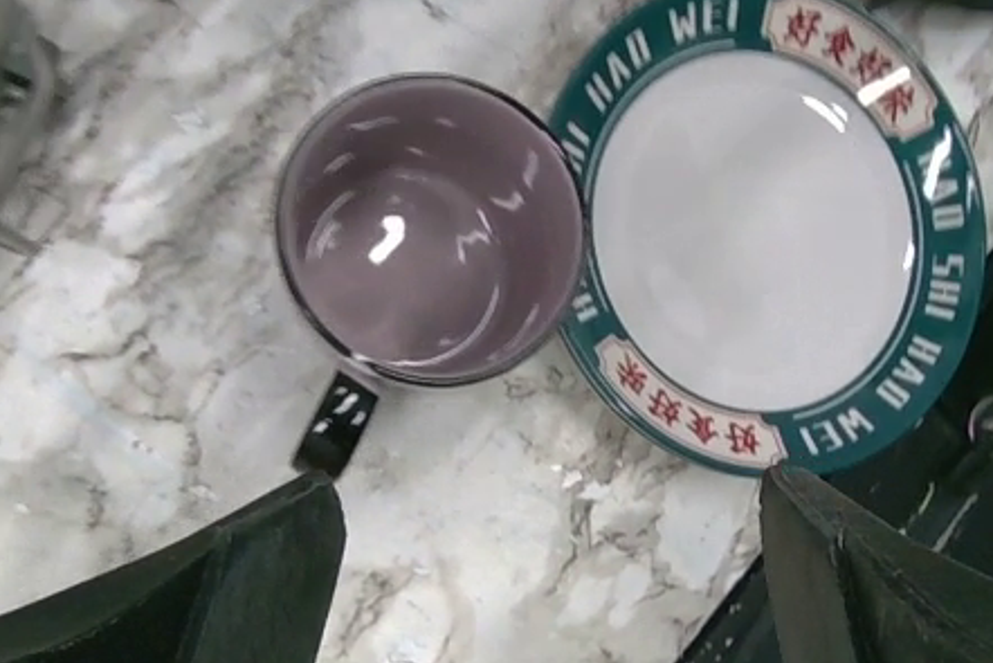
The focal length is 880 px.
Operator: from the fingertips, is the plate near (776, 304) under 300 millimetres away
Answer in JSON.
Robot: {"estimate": true}
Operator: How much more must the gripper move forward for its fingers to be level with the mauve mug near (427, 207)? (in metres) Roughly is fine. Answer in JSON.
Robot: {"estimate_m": 0.18}
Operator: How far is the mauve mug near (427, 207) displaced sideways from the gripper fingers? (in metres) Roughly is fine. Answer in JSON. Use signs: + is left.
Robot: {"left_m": 0.05}
